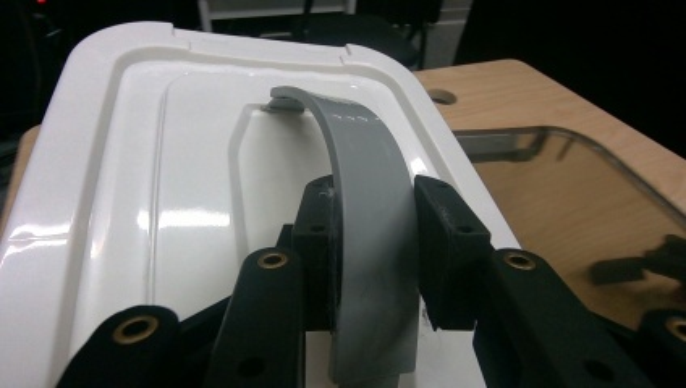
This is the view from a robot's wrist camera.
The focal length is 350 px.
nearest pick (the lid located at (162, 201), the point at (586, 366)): the point at (586, 366)
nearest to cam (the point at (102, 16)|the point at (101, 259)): the point at (101, 259)
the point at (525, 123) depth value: 522 mm
